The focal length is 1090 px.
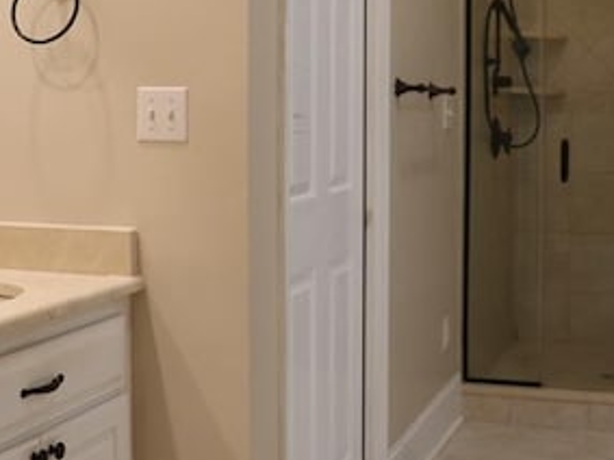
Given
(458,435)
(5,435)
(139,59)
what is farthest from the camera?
(458,435)

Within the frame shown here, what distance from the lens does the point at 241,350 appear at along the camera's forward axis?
241cm

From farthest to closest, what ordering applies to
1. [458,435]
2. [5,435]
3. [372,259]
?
1. [458,435]
2. [372,259]
3. [5,435]

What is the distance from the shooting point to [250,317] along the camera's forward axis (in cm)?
240

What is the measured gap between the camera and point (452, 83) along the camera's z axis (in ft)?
14.0

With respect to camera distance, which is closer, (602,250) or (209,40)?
(209,40)

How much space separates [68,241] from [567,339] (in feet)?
9.52

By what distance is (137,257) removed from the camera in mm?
2462

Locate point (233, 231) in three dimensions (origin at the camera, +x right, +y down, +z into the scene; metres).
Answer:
(-0.16, 0.00, 2.37)

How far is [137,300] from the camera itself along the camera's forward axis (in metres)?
2.47

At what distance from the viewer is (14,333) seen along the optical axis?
203cm

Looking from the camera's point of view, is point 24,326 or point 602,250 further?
point 602,250

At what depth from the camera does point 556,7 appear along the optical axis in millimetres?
4540

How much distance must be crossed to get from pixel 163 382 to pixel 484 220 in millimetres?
2408

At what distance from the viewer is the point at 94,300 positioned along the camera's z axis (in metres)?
2.27

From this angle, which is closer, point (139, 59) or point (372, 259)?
point (139, 59)

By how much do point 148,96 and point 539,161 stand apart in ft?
8.65

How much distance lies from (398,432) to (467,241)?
1189 millimetres

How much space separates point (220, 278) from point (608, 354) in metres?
2.92

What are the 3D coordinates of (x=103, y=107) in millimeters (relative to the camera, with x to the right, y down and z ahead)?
(-456, -276, 2454)

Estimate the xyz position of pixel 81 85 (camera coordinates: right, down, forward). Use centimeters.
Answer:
(-51, -33, 247)

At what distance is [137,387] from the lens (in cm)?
250

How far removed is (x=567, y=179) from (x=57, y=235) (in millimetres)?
2784
